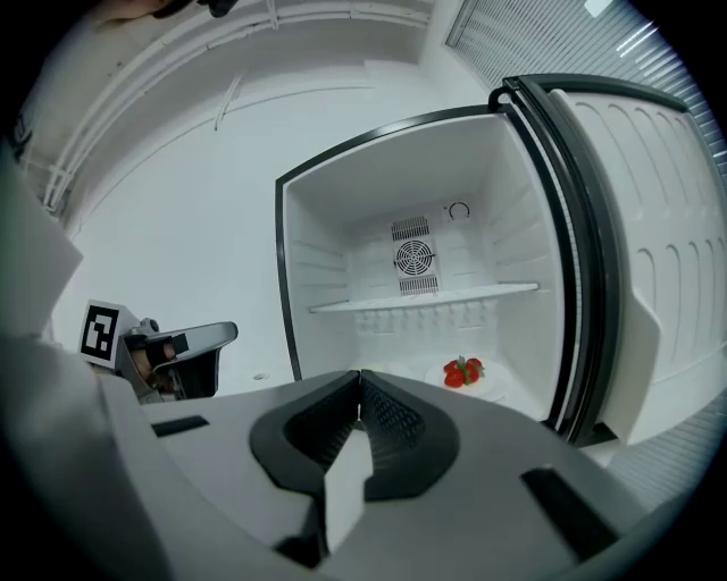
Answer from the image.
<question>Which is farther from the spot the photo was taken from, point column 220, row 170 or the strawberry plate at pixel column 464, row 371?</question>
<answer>Point column 220, row 170 lies farther out.</answer>
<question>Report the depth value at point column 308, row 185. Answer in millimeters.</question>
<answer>About 283 millimeters.</answer>
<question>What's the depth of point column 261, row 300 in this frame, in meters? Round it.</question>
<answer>Estimated at 0.59 meters.</answer>
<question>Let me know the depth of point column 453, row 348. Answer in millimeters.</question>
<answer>It's 363 millimeters away.</answer>
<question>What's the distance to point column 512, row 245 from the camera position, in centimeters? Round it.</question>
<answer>It's roughly 22 centimeters from the lens.</answer>
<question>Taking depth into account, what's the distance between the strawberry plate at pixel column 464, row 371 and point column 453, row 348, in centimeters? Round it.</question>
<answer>My estimate is 12 centimeters.</answer>
